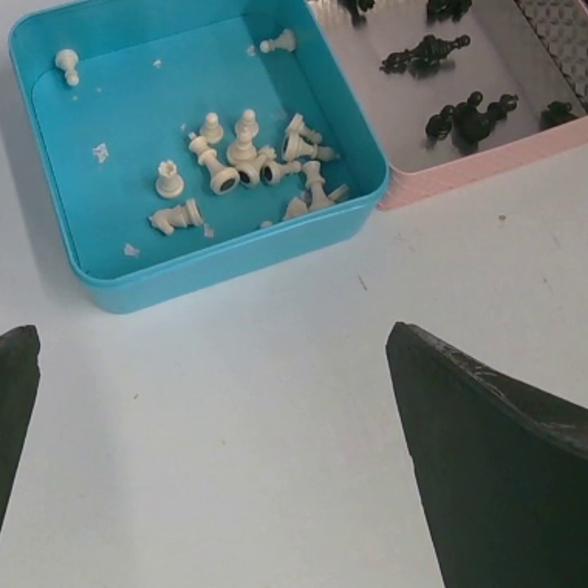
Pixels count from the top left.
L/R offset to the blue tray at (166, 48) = left 3.6 cm
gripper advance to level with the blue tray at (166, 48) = 30.0 cm
